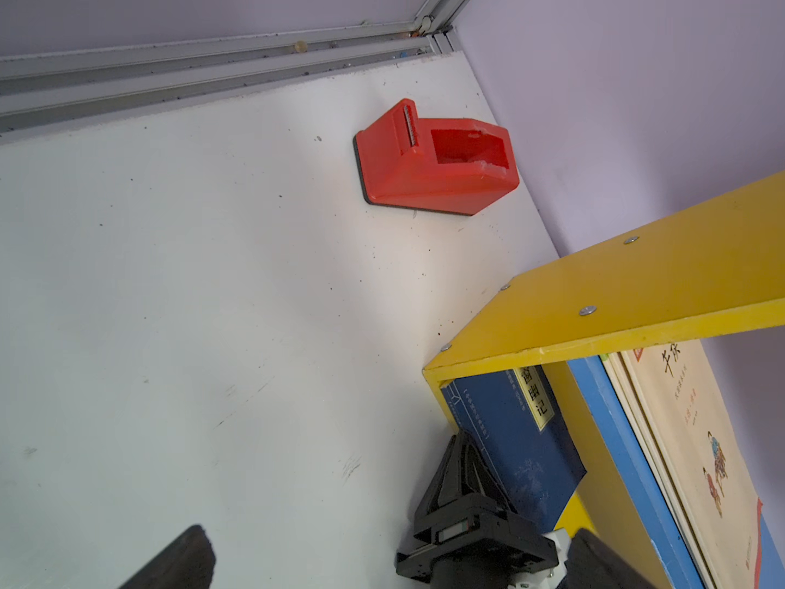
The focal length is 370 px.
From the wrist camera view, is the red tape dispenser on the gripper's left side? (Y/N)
N
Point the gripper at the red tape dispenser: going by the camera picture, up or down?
up
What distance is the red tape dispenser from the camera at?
around 30 centimetres
